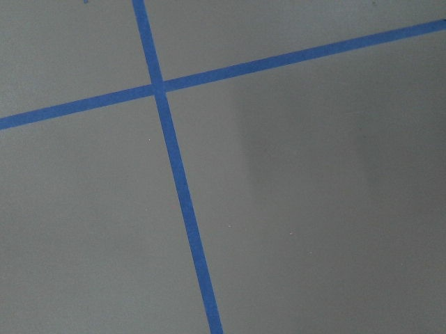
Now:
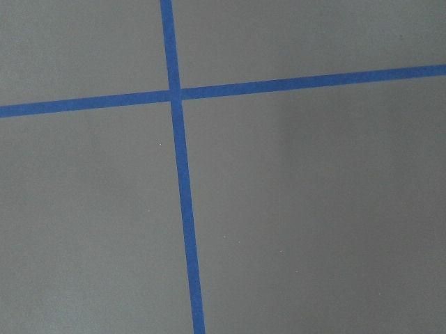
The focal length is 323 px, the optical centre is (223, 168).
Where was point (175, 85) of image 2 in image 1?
[157, 79]
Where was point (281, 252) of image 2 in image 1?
[291, 234]
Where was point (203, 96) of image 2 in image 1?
[187, 85]
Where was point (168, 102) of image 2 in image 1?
[152, 96]
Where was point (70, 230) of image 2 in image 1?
[65, 243]
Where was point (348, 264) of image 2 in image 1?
[362, 236]
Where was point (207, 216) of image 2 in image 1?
[208, 207]
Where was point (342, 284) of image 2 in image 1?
[360, 258]
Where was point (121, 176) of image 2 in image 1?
[112, 178]
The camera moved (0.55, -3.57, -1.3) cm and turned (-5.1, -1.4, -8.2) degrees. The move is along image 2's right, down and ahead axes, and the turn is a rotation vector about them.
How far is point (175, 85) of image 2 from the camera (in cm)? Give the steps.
In image 1: (157, 79)
Lens distortion: small
With the camera's turn undone = (157, 79) rotated by (5.1, 1.4, 8.2) degrees = (179, 39)
Shift in y = 39 − 85 = -46 px
Pixels from centre = 39 − 168 = -129 px
Depth = (focal length × move down − pixels from centre × move ahead) ÷ shift = (323 × (-3.57) − (-129) × (-1.3)) ÷ (-46) = (-1153.11 − 167.7) ÷ (-46) = -1320.81 ÷ (-46) = 28.7 cm
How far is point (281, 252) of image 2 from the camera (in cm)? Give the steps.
In image 1: (291, 234)
Lens distortion: small
With the camera's turn undone = (291, 234) rotated by (5.1, 1.4, 8.2) degrees = (290, 214)
Shift in y = 214 − 252 = -38 px
Pixels from centre = 214 − 168 = 46 px
Depth = (focal length × move down − pixels from centre × move ahead) ÷ shift = (323 × (-3.57) − 46 × (-1.3)) ÷ (-38) = (-1153.11 − (-59.8)) ÷ (-38) = -1093.31 ÷ (-38) = 28.8 cm
